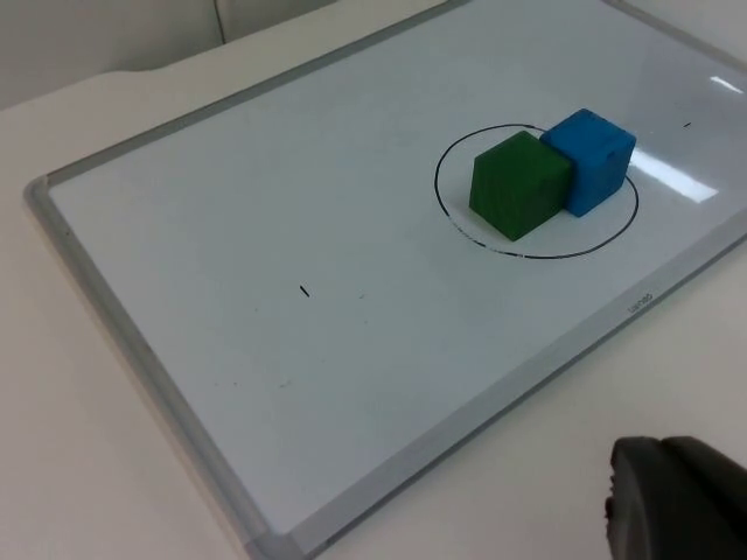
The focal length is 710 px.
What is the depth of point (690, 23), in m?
0.725
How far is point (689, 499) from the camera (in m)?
0.095
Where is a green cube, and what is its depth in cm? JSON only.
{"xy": [519, 186], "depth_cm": 49.7}
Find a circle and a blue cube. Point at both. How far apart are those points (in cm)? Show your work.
Circle: pixel (549, 256), depth ≈ 51.7 cm
Blue cube: pixel (592, 158), depth ≈ 51.0 cm
Gap across the image ≈ 7.5 cm
Depth gap = 51.7 - 51.0 = 0.7 cm
Straight-line distance = √(gap across the image² + depth gap²) = √(7.5² + 0.7²) = 7.5 cm
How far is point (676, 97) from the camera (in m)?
0.638
